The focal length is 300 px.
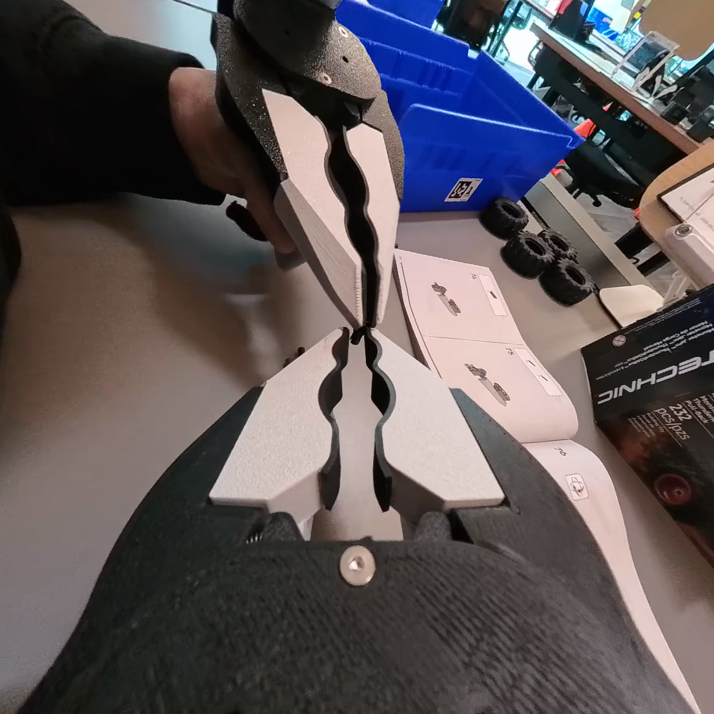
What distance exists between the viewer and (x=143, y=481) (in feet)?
0.473

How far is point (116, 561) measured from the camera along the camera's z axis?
0.054 m

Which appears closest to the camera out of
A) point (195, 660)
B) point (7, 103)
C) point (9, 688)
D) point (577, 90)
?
point (195, 660)

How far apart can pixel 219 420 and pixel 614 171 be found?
2480 millimetres

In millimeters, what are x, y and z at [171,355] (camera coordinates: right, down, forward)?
(-110, -1, 178)

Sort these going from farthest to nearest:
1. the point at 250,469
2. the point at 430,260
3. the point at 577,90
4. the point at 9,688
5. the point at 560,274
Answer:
1. the point at 577,90
2. the point at 560,274
3. the point at 430,260
4. the point at 9,688
5. the point at 250,469

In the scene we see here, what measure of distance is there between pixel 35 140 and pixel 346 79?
0.182 metres

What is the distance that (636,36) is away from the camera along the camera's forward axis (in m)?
3.944

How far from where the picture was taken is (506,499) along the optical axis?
0.064m

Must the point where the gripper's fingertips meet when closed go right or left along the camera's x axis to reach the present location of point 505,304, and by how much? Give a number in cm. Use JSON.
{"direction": "right", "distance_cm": 15.6}

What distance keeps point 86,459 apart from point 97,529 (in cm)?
3.3

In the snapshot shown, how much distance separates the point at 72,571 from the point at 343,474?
123 mm

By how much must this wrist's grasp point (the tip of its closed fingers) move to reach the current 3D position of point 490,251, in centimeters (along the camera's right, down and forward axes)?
(16.1, -11.2, 20.9)

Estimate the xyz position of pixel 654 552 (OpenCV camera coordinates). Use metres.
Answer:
(0.222, 0.146, 0.223)

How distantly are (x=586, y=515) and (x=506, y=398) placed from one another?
90 mm

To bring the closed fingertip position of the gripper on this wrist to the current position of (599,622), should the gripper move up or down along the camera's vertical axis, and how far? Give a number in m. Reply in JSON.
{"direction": "down", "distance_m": 0.056}

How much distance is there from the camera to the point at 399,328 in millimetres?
251

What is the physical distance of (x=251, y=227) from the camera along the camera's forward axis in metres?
0.209

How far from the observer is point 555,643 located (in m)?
0.042

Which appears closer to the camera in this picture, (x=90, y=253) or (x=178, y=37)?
(x=90, y=253)

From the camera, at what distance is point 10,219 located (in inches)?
6.84

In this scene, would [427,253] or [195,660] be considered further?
[427,253]

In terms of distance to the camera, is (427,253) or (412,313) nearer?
(412,313)

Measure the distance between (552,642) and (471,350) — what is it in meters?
0.229

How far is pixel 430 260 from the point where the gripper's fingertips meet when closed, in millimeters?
192

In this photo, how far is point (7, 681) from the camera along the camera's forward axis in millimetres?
104

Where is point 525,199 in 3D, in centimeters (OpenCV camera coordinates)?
(27.2, -25.5, 48.4)
